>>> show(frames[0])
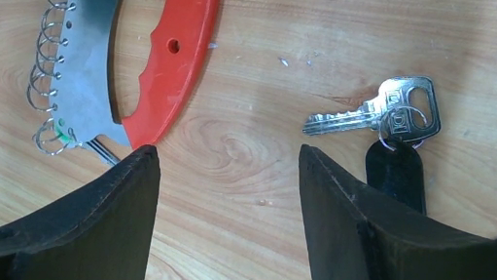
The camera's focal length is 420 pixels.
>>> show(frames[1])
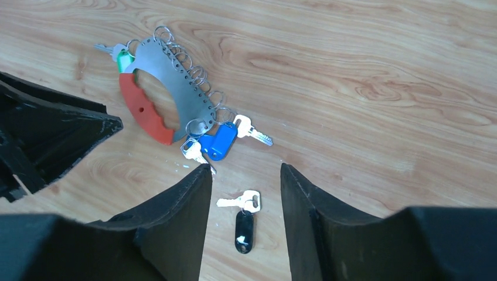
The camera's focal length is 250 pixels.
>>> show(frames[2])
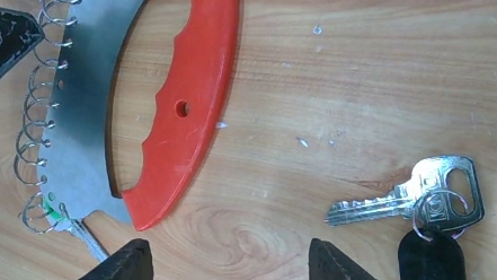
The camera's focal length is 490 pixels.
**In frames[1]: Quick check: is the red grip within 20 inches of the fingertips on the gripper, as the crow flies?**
yes

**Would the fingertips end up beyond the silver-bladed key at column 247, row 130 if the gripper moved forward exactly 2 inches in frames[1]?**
no

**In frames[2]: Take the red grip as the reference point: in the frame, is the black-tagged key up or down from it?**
down

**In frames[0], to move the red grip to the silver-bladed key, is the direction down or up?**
down

